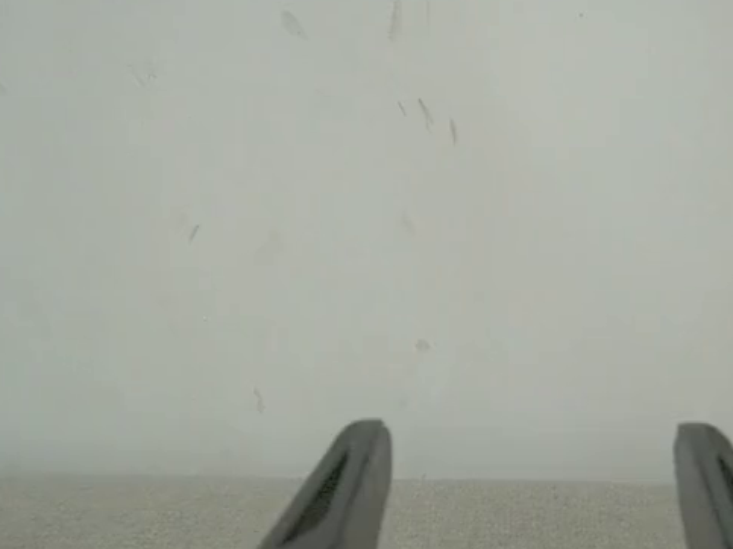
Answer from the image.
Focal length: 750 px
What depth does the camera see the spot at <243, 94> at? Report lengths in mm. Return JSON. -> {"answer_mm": 515}
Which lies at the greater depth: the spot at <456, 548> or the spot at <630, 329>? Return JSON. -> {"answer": "spot at <630, 329>"}
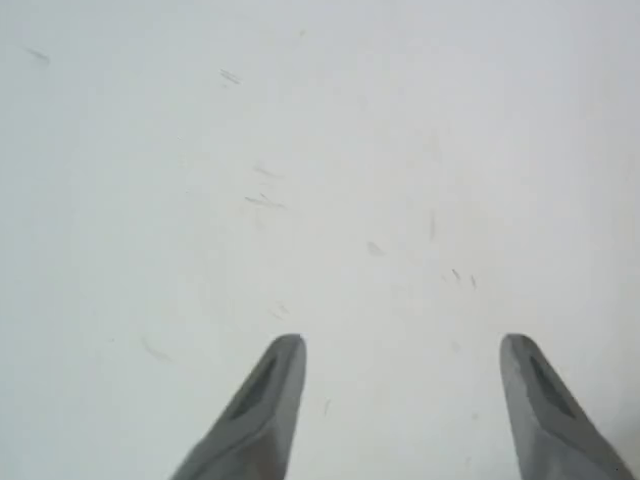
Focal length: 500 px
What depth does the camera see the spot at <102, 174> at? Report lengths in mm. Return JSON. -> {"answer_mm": 404}
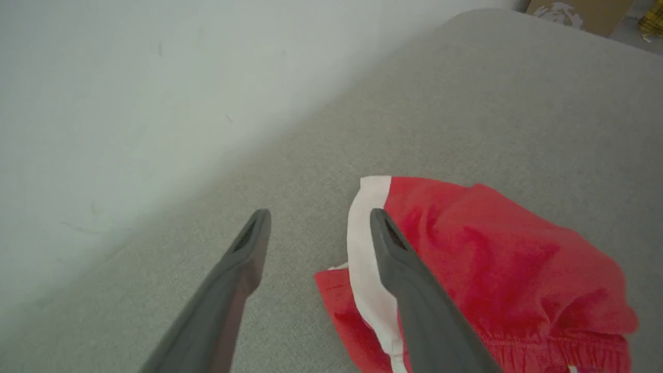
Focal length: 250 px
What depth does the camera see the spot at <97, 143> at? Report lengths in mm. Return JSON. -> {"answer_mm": 300}
